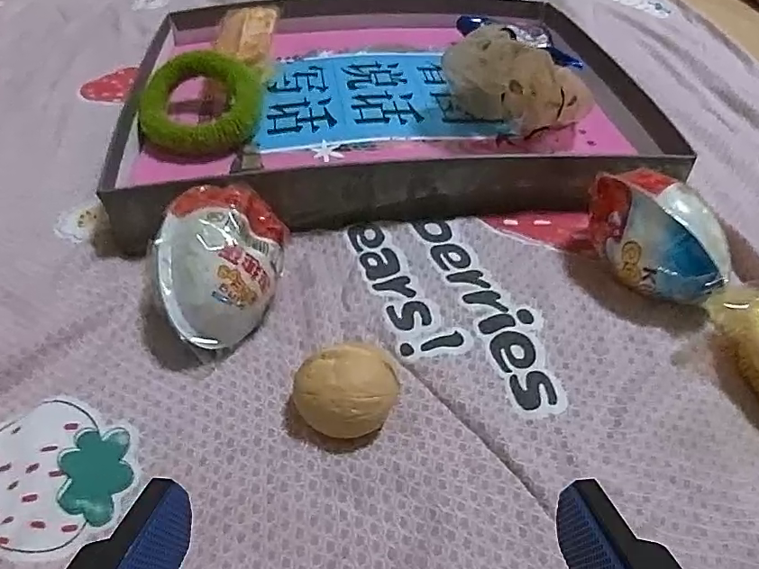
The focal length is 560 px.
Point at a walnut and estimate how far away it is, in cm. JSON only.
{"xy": [345, 392], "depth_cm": 17.0}
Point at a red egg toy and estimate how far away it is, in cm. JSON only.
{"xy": [219, 275], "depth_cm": 18.5}
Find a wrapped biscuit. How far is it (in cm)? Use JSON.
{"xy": [246, 31], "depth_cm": 32.5}
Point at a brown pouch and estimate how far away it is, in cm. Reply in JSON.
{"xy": [515, 85], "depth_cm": 26.4}
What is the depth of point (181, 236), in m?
0.187
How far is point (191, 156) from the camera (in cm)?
27.8
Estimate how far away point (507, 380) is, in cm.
19.5
